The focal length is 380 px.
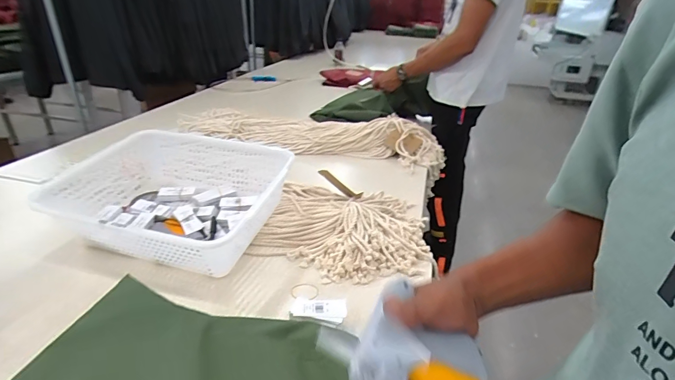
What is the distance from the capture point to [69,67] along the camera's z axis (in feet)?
5.408

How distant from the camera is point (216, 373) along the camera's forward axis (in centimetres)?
36.5

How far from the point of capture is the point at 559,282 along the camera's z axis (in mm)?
365

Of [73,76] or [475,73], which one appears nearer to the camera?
[475,73]

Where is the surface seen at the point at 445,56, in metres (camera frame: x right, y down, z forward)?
(0.378, -0.466, 1.335)

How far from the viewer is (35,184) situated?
1.006m

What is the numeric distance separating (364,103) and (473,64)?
1.800 ft

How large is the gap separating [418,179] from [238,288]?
2.130 feet

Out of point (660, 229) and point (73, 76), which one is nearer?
point (660, 229)

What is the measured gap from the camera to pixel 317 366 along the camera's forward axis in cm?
39.3

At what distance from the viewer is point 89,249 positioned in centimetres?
75.9

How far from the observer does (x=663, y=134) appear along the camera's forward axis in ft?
0.658

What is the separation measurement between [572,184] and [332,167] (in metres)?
0.911

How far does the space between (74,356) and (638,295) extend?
0.455m

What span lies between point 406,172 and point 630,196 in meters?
0.971

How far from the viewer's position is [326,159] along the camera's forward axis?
1244 millimetres

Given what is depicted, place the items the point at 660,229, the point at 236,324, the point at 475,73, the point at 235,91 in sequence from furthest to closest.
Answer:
the point at 235,91 → the point at 475,73 → the point at 236,324 → the point at 660,229

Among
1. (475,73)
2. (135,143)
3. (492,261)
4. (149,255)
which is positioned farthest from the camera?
(475,73)

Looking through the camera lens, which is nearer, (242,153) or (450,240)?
(242,153)

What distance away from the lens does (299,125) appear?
4.618 feet

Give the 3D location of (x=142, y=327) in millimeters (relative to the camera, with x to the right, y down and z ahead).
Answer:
(-206, 145, 401)

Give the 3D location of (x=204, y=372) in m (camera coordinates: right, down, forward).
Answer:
(-0.127, 0.174, 0.364)

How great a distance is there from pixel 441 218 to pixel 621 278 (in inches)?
52.74
